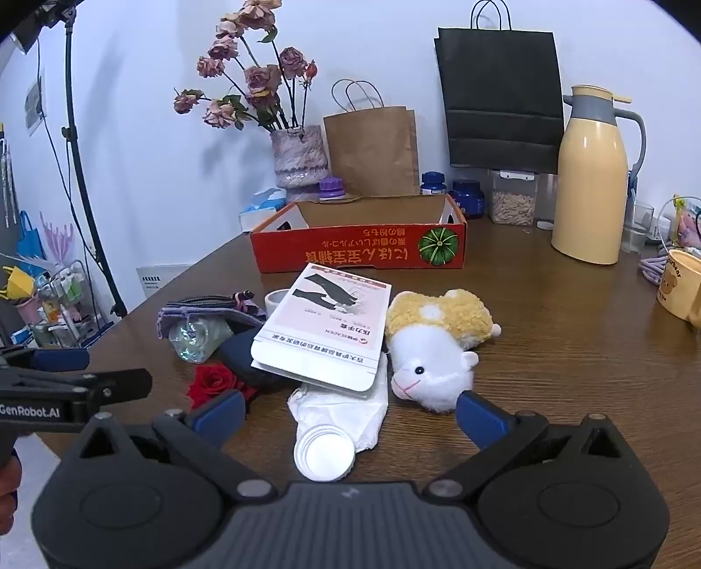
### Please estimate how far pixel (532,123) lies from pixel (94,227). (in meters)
1.122 m

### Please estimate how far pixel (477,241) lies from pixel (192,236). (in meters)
0.937 m

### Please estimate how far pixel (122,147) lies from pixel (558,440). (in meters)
1.439 m

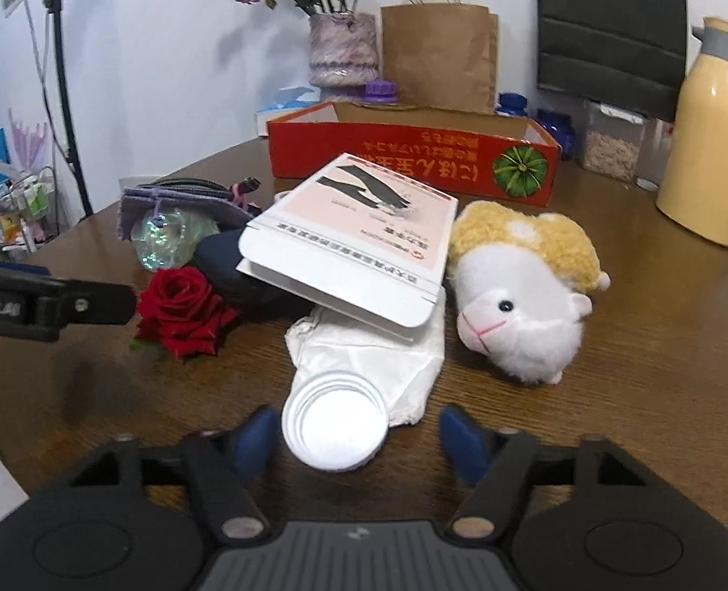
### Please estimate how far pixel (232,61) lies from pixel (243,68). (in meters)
0.040 m

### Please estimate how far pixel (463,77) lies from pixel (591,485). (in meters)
0.686 m

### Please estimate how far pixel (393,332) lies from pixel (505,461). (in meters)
0.109 m

